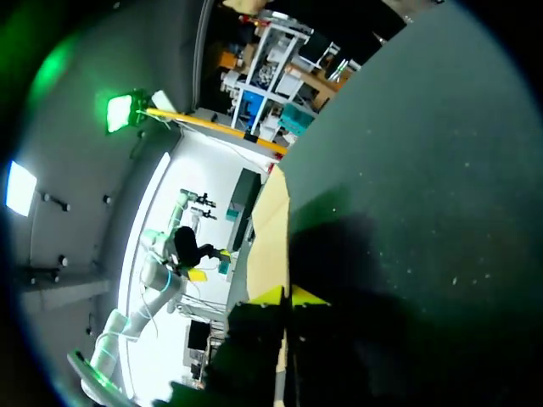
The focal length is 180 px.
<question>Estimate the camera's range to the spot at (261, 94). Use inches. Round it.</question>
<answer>Approximately 89in.</answer>
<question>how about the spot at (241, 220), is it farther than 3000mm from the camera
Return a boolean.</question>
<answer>False</answer>
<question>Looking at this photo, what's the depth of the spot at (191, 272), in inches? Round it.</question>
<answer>Depth: 13in.</answer>
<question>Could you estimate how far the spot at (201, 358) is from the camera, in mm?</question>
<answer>The spot at (201, 358) sits about 2196mm away.</answer>
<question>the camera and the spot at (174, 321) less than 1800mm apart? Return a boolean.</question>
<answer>False</answer>
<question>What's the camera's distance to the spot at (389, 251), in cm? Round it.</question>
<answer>10cm or so.</answer>
